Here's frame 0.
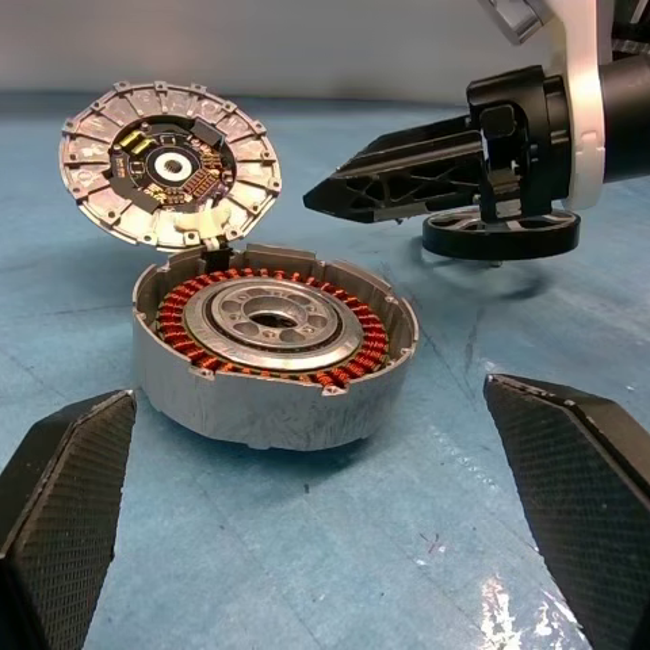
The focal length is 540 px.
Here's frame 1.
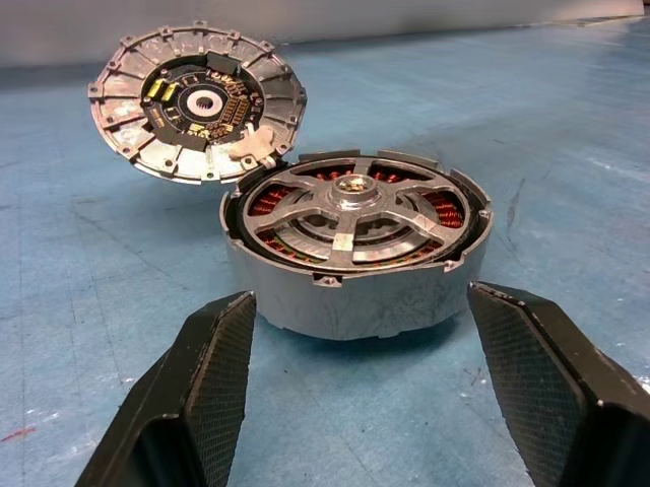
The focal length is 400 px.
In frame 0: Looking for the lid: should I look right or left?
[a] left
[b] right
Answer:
[a]
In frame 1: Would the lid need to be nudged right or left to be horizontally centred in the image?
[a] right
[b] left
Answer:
[a]
